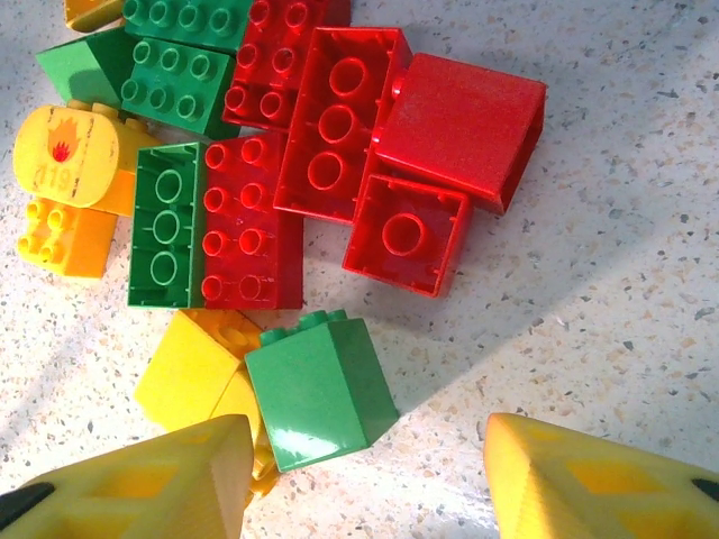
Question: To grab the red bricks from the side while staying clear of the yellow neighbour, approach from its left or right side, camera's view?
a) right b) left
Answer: a) right

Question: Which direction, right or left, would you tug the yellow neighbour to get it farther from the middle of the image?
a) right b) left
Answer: b) left

